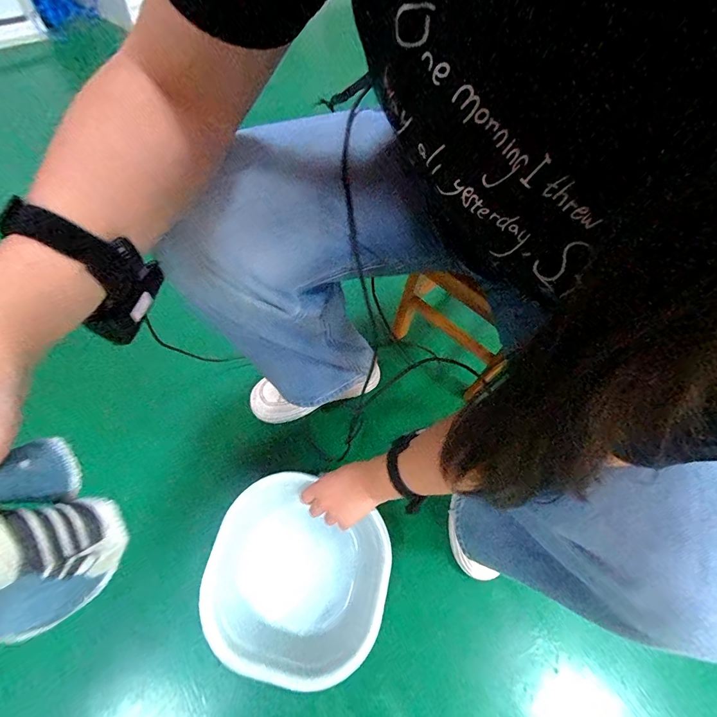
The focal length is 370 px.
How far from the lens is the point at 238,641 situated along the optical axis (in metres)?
0.490

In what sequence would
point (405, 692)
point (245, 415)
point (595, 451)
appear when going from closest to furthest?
point (595, 451), point (405, 692), point (245, 415)

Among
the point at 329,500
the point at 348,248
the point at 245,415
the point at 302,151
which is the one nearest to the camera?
the point at 302,151

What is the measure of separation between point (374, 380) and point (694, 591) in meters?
0.597

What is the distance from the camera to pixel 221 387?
0.766m

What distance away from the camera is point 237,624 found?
0.505 m

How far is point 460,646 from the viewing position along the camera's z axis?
0.657m

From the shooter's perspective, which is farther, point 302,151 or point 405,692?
point 405,692

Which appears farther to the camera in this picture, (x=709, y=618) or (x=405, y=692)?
(x=405, y=692)

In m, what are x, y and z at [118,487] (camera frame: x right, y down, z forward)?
(-0.407, 0.219, 0.631)

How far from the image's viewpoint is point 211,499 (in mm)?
707

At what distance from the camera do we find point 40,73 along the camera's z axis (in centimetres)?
167.8

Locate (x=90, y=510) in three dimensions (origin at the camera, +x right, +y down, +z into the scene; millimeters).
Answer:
(-200, 114, 278)

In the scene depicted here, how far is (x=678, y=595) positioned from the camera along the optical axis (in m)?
0.224

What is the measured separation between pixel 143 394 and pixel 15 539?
0.480 m

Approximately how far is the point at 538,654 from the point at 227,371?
77.4cm

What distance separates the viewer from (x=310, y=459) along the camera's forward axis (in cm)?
77.5

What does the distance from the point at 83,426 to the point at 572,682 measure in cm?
91.9

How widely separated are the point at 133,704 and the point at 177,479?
30.9 centimetres

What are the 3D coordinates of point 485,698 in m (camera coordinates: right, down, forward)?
(0.206, 0.552, 0.605)

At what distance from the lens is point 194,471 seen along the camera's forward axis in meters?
0.711

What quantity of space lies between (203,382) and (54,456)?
498mm

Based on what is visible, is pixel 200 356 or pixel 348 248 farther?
pixel 200 356
